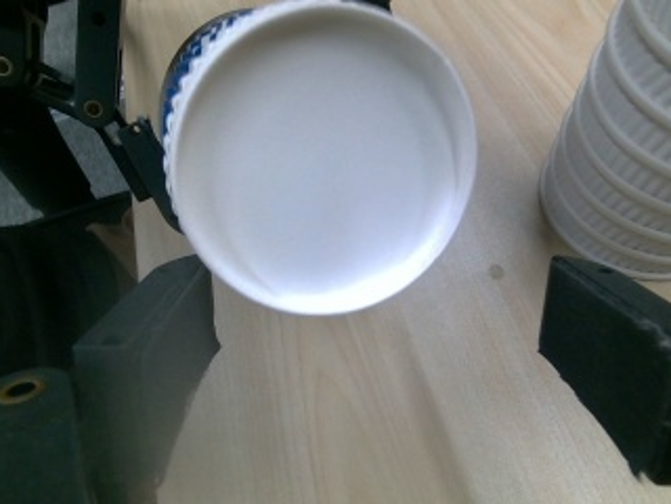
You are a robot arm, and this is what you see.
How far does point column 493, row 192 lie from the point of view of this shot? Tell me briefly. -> I'd say 8 in.
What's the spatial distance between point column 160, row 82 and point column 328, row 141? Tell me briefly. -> Approximately 9 in.
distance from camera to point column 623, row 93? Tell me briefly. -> Estimated at 5 in.
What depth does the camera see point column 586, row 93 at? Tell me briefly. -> Its depth is about 6 in.
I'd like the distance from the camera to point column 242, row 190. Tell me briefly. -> Point column 242, row 190 sits about 3 in away.
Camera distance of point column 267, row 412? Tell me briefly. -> Roughly 7 in from the viewpoint.
